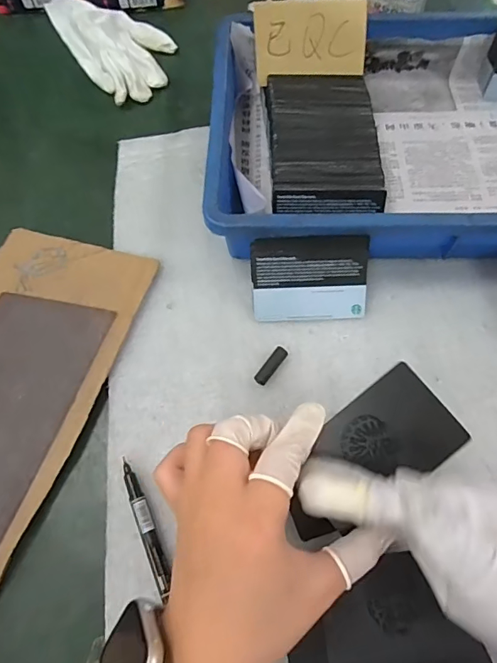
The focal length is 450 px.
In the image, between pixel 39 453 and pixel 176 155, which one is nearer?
pixel 39 453

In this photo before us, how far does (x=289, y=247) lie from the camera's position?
32.5 cm

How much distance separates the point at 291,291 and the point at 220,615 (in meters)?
0.215

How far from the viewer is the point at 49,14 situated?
0.509 metres

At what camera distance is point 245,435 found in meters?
0.223

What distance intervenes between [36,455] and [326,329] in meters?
0.222

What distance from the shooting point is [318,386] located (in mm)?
323

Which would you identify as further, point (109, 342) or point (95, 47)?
point (95, 47)

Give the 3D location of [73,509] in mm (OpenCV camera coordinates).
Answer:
(-113, 115, 295)

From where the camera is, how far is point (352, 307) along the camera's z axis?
342 mm

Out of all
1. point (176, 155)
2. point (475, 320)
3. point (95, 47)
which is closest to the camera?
point (475, 320)

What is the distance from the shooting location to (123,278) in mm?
364

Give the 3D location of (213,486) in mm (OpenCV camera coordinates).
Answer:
(-16, 73, 212)

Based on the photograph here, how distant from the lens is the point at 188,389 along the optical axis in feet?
1.074

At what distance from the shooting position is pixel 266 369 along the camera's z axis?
0.323 metres

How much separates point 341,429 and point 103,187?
314 millimetres

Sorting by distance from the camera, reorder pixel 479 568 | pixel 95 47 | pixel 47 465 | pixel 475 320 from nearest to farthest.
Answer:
pixel 479 568
pixel 47 465
pixel 475 320
pixel 95 47

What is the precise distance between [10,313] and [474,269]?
1.220 feet

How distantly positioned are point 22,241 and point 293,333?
24.4cm

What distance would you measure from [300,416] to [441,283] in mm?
194

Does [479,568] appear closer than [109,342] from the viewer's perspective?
Yes

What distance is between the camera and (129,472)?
11.79 inches

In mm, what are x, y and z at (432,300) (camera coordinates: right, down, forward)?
(146, -25, 349)
